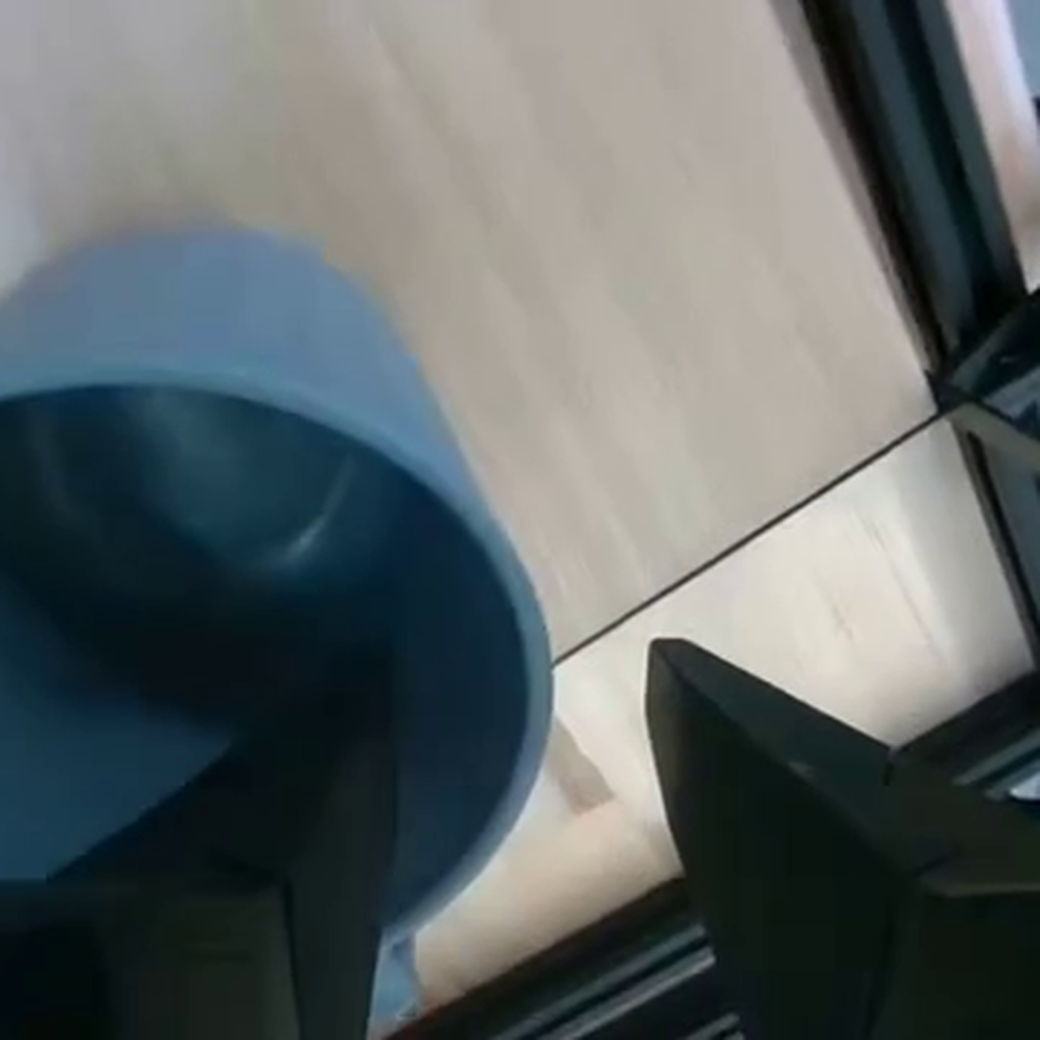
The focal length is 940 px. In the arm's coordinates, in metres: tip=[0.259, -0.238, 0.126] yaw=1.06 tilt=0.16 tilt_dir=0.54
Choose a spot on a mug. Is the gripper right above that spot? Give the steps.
Mug: at (117, 579)
Where the gripper would land: (448, 424)
Gap right in the picture ≈ -0.063 m
Gap up in the picture ≈ -0.020 m
Picture right, in the arm's axes = (cos(yaw), sin(yaw)) = (cos(1.06), sin(1.06)) = (0.489, 0.872)
Picture up, in the arm's axes = (-sin(yaw), cos(yaw)) = (-0.872, 0.489)
Move = gap right × picture right + gap up × picture up = -0.063 × (0.489, 0.872) + (-0.020) × (-0.872, 0.489) = (-0.013, -0.065) m
Target = tip + move = (0.259, -0.238) + (-0.013, -0.065) = (0.246, -0.303) m
Distance to move = √((-0.013)² + (-0.065)²) = 0.066 m
Lined up (within 0.02 m)? 0.066 ≥ 0.02, so no
